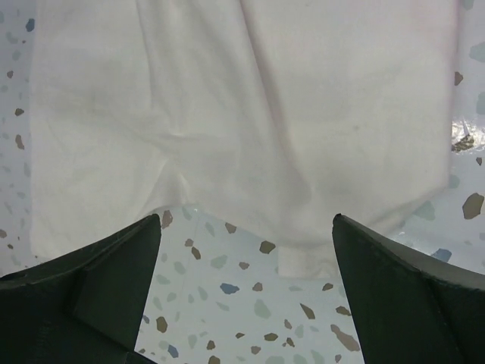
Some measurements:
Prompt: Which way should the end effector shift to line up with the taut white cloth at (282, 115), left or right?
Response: Right

